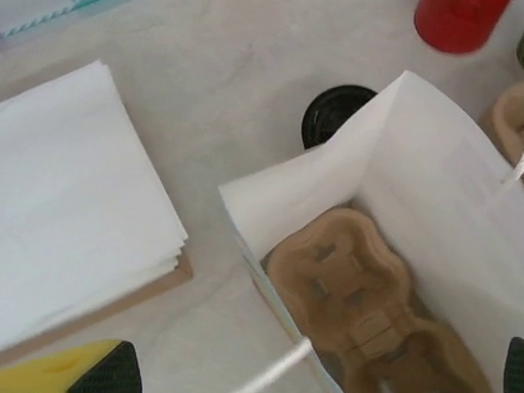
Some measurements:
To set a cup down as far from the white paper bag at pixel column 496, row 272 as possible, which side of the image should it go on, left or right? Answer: Left.
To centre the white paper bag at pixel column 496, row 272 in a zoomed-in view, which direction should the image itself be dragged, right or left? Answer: Left.
